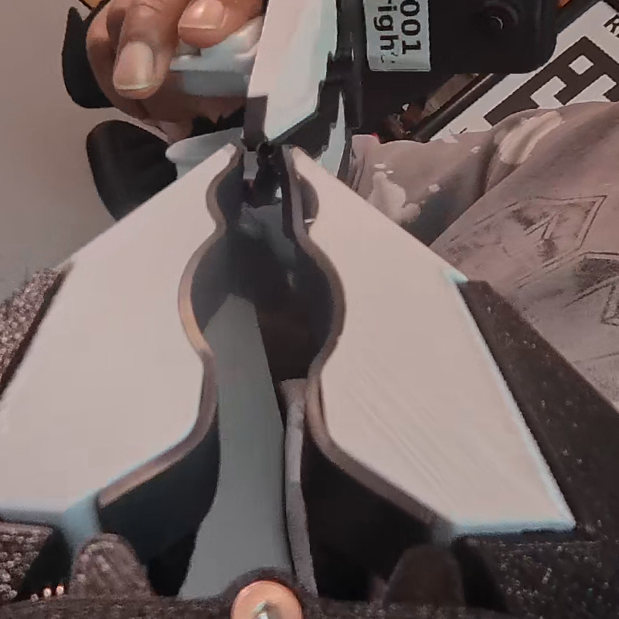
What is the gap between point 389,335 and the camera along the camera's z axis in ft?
0.288

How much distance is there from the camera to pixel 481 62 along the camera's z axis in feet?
0.853

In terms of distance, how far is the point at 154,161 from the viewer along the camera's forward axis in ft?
1.366

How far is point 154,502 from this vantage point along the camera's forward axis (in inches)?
2.81

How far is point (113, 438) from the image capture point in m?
0.072

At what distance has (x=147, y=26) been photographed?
0.174 meters

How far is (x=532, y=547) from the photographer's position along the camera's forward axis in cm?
6.7

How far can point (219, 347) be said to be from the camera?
362mm
